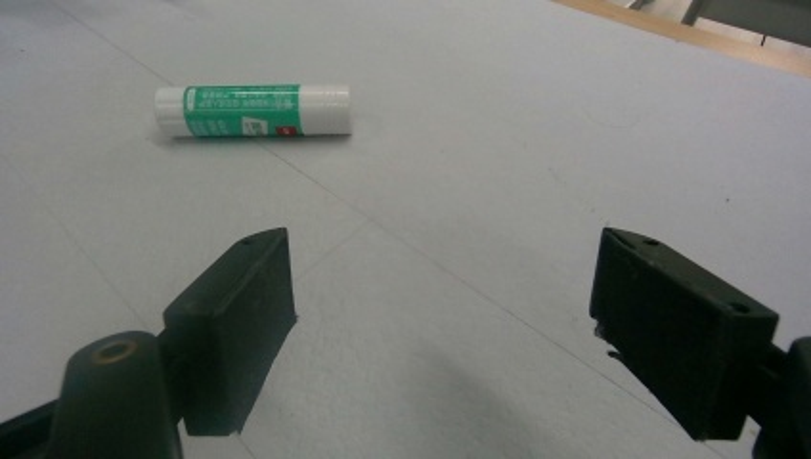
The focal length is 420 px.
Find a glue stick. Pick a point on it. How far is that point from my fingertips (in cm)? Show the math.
Where the fingertips would meet: pixel (437, 253), depth ~ 11.2 cm
Glue stick: pixel (278, 109), depth ~ 20.7 cm
Ahead = object depth - fingertip depth = 20.7 - 11.2 = 9.5 cm
Right of the fingertips ~ -7.2 cm
Down from the fingertips ~ -6.6 cm
Straight-line distance = sqrt(ahead**2 + right**2 + down**2) = sqrt(9.5**2 + (-7.2)**2 + (-6.6)**2) = 13.6 cm
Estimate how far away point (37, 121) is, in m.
0.225
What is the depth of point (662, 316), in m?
0.075
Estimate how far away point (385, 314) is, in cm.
15.6
